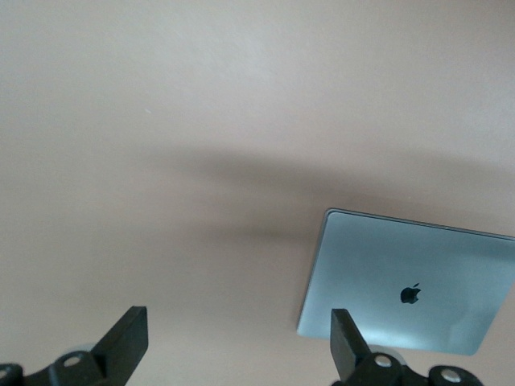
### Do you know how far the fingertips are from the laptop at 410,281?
about 15.4 inches

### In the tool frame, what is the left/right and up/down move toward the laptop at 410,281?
9.3 inches to the right and 3.7 inches down

